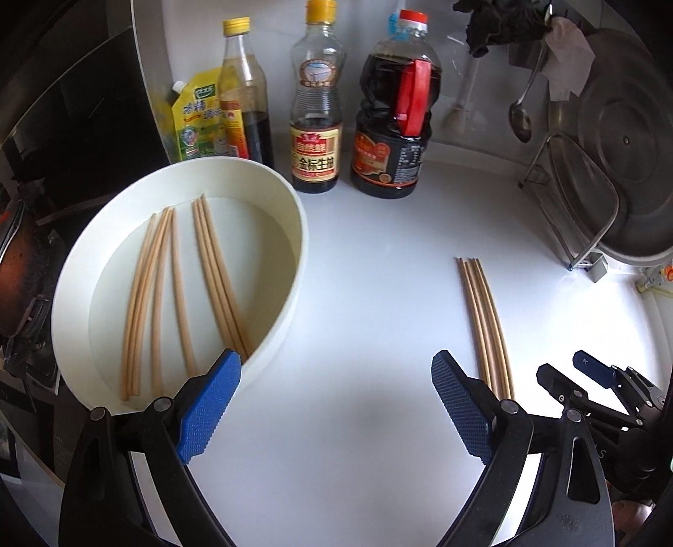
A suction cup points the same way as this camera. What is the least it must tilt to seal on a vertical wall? 56 degrees
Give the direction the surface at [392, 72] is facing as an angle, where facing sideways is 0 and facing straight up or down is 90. 3 degrees
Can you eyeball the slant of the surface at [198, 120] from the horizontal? 70 degrees
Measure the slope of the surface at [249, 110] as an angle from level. 87 degrees
